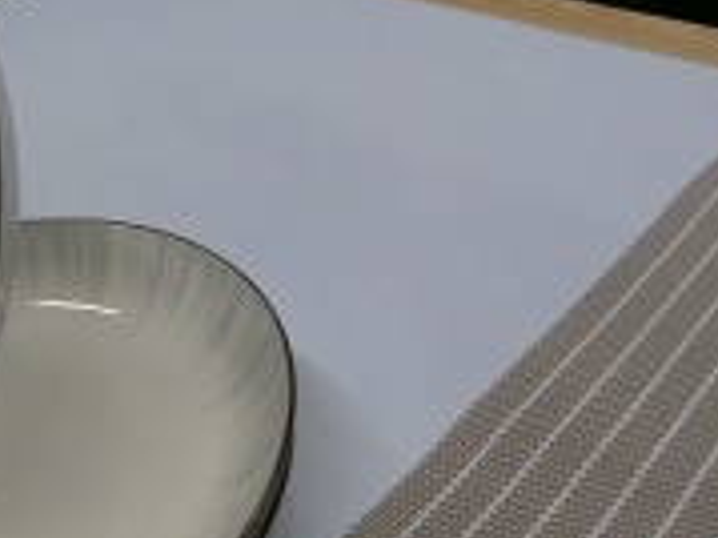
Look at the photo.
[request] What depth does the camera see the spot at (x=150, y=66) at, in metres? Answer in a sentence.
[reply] The spot at (x=150, y=66) appears at a camera distance of 0.484 m.
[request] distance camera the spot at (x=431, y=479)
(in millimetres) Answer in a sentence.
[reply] The spot at (x=431, y=479) sits 244 mm from the camera.
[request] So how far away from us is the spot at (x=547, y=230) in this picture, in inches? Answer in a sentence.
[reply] In camera coordinates, the spot at (x=547, y=230) has a depth of 13.3 in.
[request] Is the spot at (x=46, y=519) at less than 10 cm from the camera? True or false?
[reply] false
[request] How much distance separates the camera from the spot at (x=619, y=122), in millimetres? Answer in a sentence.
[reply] The spot at (x=619, y=122) is at a depth of 403 mm.
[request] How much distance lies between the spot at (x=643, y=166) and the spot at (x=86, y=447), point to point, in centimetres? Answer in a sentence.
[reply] The actual distance between the spot at (x=643, y=166) and the spot at (x=86, y=447) is close to 25.1 cm.
